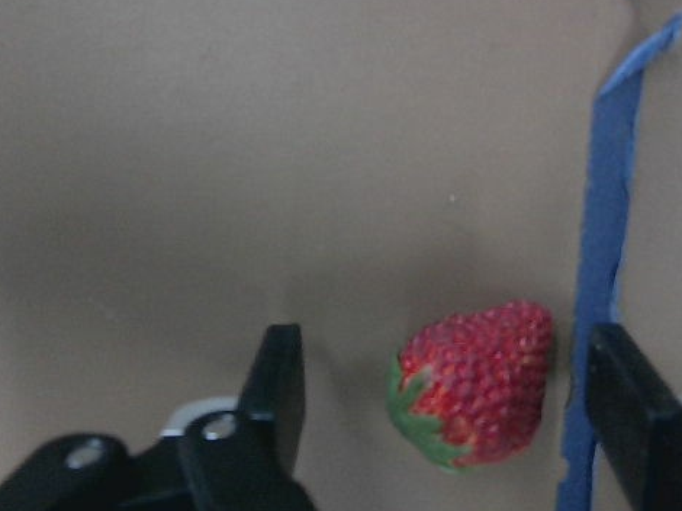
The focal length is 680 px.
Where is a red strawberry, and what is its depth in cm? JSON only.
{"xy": [466, 392], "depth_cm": 13.4}
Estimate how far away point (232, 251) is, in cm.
15.1
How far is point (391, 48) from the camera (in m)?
0.14
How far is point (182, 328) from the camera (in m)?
0.16
